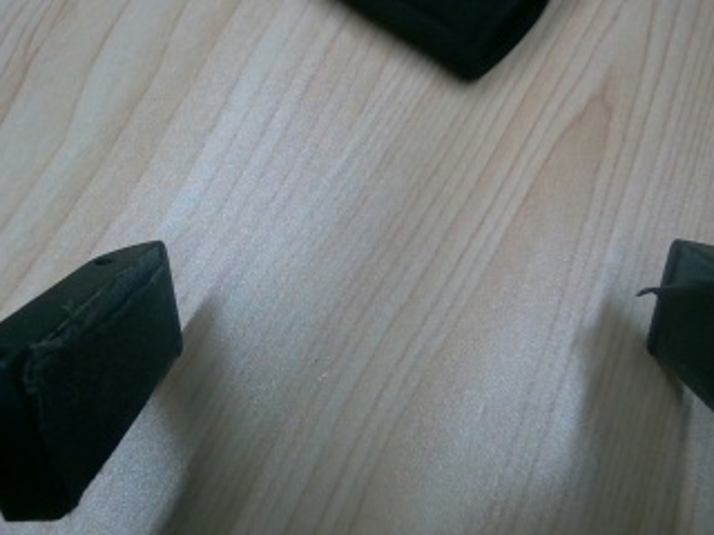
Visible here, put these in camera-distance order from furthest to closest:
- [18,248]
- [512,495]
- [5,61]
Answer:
[5,61] → [18,248] → [512,495]

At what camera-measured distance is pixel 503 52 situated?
0.12 metres

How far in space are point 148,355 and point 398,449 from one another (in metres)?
0.05

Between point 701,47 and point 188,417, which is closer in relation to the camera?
point 188,417

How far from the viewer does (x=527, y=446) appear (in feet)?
0.29

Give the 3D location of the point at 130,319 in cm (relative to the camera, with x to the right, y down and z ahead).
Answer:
(-3.3, 0.8, 7.1)

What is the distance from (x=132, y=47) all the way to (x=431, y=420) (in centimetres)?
11.9

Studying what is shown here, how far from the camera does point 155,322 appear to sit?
0.08m

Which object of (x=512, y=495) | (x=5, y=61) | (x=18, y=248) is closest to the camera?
(x=512, y=495)

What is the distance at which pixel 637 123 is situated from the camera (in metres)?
0.11

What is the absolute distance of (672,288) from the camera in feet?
0.25

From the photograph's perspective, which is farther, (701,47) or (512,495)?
(701,47)

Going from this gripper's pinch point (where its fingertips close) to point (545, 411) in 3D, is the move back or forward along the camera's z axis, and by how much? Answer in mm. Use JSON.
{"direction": "back", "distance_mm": 21}

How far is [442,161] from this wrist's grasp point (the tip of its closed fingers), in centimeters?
2.7

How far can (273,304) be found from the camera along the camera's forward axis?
3.97 inches

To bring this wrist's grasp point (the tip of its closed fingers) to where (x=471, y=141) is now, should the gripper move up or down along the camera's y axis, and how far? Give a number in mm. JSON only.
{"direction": "up", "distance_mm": 32}

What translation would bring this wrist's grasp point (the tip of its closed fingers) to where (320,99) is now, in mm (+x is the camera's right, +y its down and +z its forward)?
(-24, -44, 9)

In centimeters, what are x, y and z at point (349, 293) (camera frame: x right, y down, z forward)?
(-0.2, 0.5, 10.1)

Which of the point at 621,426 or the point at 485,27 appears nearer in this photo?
the point at 621,426

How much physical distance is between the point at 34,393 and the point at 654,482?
9.8 centimetres

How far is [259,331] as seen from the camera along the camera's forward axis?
0.324 ft

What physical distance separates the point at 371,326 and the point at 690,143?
8.8 cm

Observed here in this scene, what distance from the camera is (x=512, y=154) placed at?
0.368ft

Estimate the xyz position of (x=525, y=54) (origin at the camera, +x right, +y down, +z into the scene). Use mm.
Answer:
(44, -55, 123)

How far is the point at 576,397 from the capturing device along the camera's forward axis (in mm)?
91

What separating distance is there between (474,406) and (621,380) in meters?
0.03

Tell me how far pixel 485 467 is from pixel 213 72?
11.2cm
